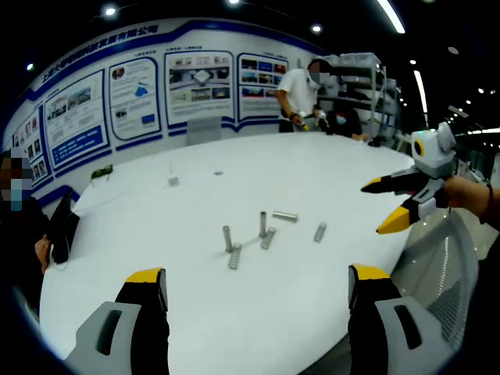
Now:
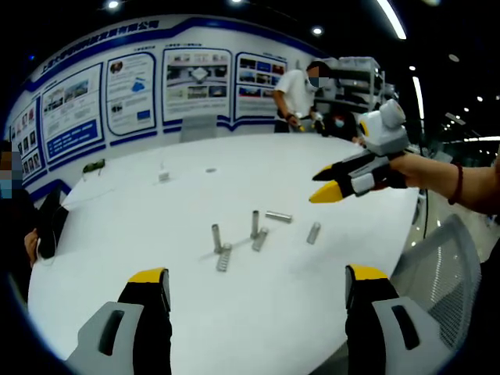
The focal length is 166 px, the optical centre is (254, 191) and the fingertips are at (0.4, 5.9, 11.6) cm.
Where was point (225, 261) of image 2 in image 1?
[236, 259]
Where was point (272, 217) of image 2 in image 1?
[279, 217]
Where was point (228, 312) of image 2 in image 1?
[239, 307]
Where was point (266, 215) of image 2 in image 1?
[273, 215]
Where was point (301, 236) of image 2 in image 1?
[308, 234]
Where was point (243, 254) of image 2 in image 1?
[252, 252]
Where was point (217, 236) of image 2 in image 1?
[228, 236]
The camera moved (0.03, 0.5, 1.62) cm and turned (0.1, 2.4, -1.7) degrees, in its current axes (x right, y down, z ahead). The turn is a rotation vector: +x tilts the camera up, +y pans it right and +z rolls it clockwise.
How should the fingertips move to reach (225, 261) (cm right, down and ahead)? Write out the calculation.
Match in image 1: (236, 259)
Lens distortion: small
With the camera's turn undone = (236, 259) rotated by (-0.1, -2.4, 1.7) degrees = (227, 259)
Disparity in x = 227 - 225 = 2 px, too small to triangulate
Depth by eye ≈ 25.5 cm
Right of the camera ≈ -4.8 cm
Down from the camera ≈ 11.6 cm
Offset = (right, down, depth) - fingertips = (-4.8, 11.6, 25.5) - (0.4, 5.9, 11.6) = (-5.2, 5.7, 13.9) cm
Between the fingers? no
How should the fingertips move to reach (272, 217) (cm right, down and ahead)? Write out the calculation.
Match in image 1: (279, 217)
Lens distortion: small
With the camera's turn undone = (279, 217) rotated by (-0.1, -2.4, 1.7) degrees = (271, 218)
Disparity in x = 271 - 272 = -1 px, too small to triangulate
Depth by eye ≈ 36.3 cm
Right of the camera = (x - centre x) × depth / focal length = (272 - 254) × 36.3 / 166 = 3.9 cm
Down from the camera = (y - centre y) × depth / focal length = (217 - 191) × 36.3 / 166 = 5.7 cm
Offset = (right, down, depth) - fingertips = (3.9, 5.7, 36.3) - (0.4, 5.9, 11.6) = (3.5, -0.2, 24.7) cm
Between the fingers? no
